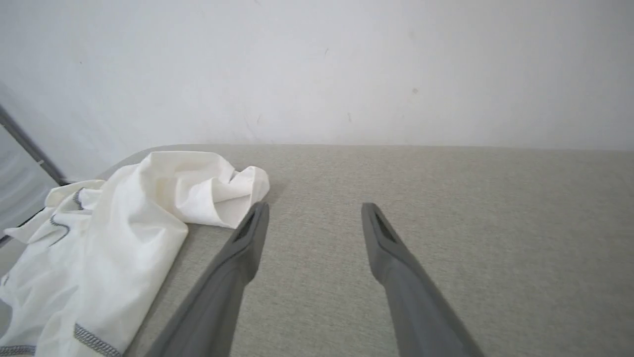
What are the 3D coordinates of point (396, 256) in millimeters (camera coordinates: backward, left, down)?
(-79, -26, 25)

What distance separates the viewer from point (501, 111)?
0.383 m

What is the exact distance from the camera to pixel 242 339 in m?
0.174

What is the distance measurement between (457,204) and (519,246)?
0.060 m

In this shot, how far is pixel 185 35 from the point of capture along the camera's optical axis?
520 millimetres

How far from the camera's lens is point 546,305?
0.152 metres

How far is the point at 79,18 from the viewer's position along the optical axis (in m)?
0.597

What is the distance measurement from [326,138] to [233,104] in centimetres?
24.5

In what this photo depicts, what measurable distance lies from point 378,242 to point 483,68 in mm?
401

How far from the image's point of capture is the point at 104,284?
20.8 centimetres

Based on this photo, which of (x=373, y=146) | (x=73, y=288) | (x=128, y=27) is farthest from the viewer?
(x=128, y=27)

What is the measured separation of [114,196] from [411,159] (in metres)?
0.347

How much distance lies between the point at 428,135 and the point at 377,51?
17.7 cm

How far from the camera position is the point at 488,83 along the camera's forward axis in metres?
0.365

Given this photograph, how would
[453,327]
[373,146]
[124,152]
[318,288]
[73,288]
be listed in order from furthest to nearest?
[124,152] → [373,146] → [73,288] → [318,288] → [453,327]

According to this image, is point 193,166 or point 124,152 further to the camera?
point 124,152

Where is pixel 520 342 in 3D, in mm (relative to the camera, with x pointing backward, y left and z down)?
(-140, -124, 99)

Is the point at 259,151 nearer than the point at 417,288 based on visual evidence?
No

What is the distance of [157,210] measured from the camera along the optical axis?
0.251 m

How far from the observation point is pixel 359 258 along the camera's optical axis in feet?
0.675

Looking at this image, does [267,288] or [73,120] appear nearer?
[267,288]

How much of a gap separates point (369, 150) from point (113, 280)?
31.9cm

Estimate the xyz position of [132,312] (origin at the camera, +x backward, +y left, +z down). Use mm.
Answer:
(-200, 153, 113)
